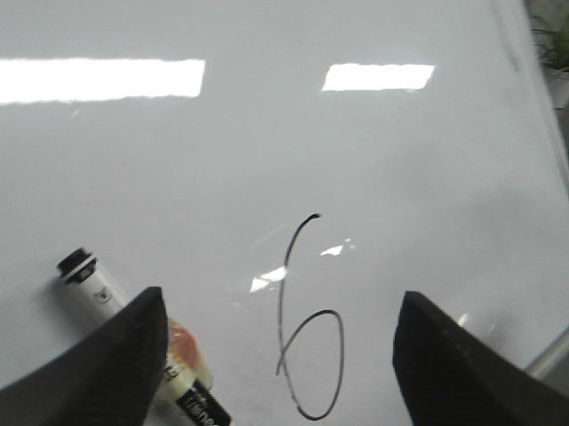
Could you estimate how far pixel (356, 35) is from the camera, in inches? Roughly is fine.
14 inches
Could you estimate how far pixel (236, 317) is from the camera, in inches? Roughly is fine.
10 inches
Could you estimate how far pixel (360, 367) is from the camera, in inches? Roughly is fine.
12 inches
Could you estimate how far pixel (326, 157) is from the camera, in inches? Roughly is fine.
12 inches
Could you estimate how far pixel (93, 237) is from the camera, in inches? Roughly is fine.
8 inches
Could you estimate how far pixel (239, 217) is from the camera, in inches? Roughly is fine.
10 inches
